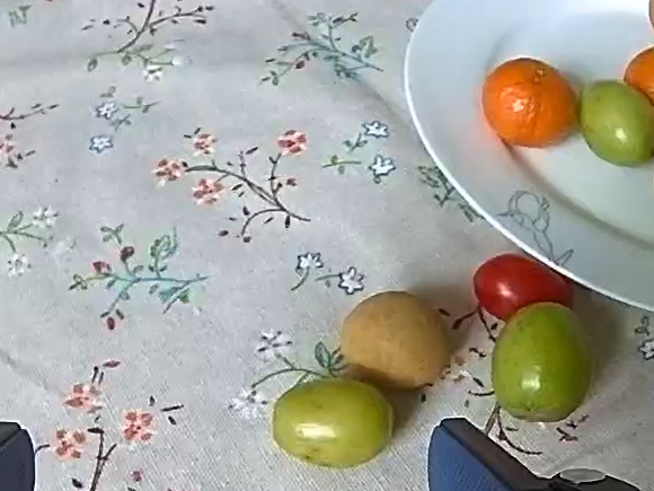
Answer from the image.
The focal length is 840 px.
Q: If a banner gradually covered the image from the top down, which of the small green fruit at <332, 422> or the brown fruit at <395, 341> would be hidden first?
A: the brown fruit
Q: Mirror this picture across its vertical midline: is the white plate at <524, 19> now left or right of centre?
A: left
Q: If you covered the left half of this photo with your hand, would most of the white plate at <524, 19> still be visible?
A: yes
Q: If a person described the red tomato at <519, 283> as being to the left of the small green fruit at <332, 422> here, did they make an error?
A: yes
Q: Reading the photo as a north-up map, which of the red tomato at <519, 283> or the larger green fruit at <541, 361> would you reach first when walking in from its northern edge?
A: the red tomato
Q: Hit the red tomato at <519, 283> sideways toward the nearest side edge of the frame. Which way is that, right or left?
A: right
